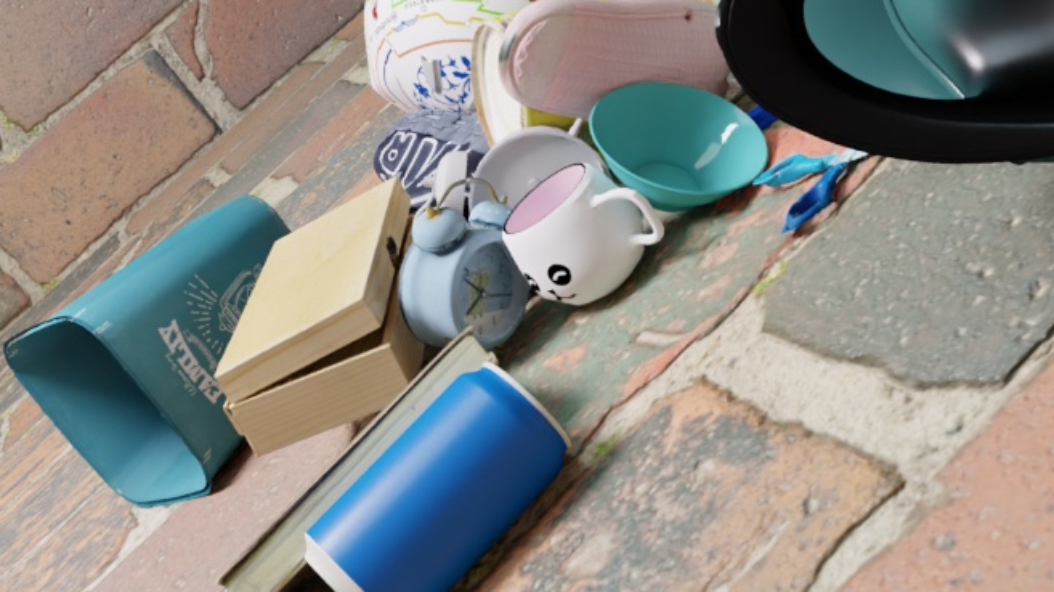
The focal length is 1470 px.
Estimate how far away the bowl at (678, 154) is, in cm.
99.8
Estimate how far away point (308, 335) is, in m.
1.057
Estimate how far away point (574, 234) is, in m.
0.942
